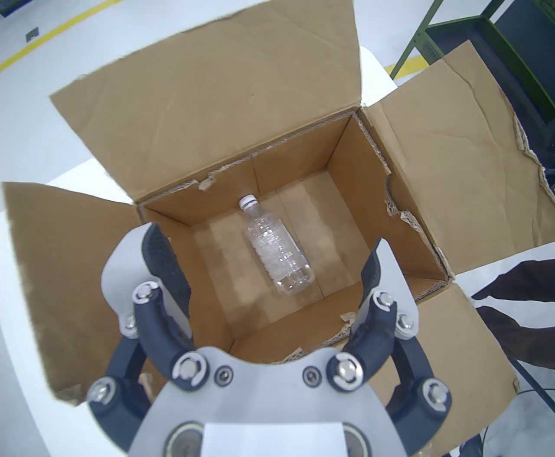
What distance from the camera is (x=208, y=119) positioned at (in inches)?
8.53

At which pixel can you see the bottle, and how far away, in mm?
(278, 254), 350 mm

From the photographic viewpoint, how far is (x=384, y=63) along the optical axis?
117.1 cm

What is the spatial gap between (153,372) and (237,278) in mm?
227

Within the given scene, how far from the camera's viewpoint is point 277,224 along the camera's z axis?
0.355 meters

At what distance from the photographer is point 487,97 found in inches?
7.60

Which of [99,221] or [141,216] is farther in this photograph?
[141,216]

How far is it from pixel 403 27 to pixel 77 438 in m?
2.288

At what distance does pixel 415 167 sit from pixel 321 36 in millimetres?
176

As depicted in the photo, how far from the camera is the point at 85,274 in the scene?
0.153m

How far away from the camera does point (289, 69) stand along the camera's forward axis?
212 mm

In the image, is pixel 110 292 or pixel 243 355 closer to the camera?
pixel 110 292

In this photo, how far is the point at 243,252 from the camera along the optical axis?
15.39 inches

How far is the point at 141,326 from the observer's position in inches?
2.83

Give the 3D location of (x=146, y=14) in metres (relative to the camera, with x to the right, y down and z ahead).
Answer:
(-0.812, -1.424, 1.221)

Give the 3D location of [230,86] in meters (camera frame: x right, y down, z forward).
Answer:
(-0.040, -0.147, 0.205)

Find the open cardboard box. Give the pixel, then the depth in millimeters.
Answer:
(207, 108), 211 millimeters

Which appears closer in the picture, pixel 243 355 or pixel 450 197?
pixel 450 197

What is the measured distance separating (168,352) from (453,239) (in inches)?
11.44
